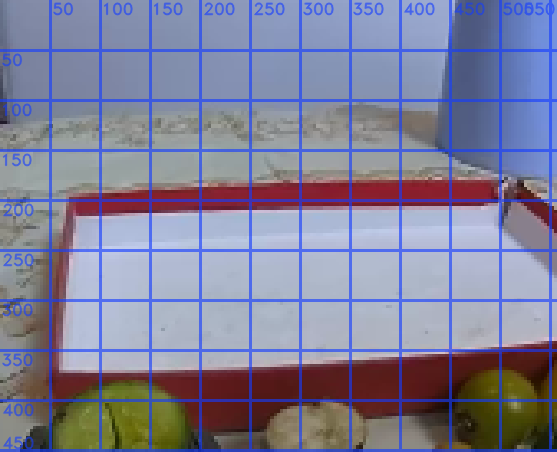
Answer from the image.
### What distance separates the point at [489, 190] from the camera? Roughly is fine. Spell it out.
Eighteen inches

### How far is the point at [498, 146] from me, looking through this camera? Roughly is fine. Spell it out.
Twenty-four inches

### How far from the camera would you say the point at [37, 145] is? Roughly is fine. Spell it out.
Twenty-three inches

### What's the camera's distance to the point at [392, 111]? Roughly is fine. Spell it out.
Thirty-one inches

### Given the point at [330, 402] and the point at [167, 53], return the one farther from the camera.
The point at [167, 53]

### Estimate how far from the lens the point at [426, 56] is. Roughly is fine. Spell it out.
Fifty inches

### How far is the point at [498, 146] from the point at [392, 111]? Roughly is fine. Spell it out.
Eight inches

